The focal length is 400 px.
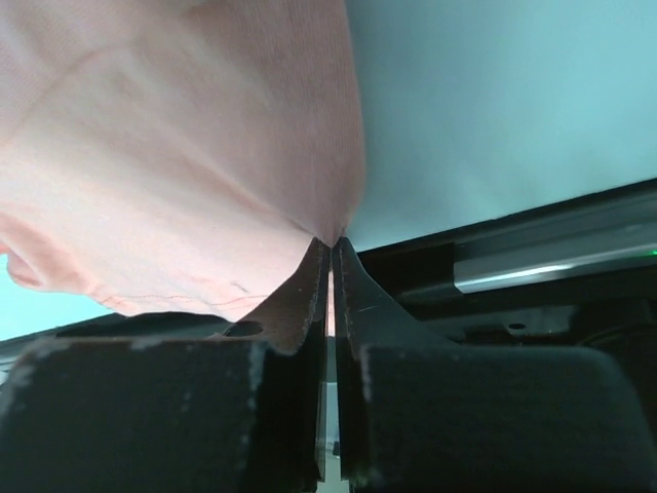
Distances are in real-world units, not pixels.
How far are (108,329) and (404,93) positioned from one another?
27.8cm

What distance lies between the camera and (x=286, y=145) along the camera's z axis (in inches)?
5.76

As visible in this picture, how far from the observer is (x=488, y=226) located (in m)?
0.156

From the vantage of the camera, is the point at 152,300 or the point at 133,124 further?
the point at 152,300

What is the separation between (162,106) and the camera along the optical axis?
14.1cm

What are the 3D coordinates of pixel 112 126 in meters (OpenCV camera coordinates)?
(-0.084, -0.044, 0.152)

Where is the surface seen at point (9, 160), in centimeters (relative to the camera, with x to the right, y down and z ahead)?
(-13.8, -3.4, 16.7)

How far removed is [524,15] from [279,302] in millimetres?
95

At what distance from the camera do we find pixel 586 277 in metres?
0.152

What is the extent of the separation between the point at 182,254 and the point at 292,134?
0.324 ft

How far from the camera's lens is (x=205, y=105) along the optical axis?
0.138 meters

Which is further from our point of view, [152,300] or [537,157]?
[152,300]

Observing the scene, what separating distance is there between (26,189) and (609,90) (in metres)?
0.235

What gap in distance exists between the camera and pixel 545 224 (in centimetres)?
14.8

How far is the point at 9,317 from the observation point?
32.0 cm

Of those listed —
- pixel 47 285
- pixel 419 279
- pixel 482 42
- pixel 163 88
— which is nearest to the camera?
pixel 482 42

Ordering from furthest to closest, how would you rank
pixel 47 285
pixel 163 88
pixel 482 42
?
pixel 47 285, pixel 163 88, pixel 482 42

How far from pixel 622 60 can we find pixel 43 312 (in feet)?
1.229

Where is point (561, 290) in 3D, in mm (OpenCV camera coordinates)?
(97, 21, 159)

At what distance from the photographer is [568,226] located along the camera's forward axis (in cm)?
14.5

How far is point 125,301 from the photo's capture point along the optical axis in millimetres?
258

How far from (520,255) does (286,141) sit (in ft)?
0.336
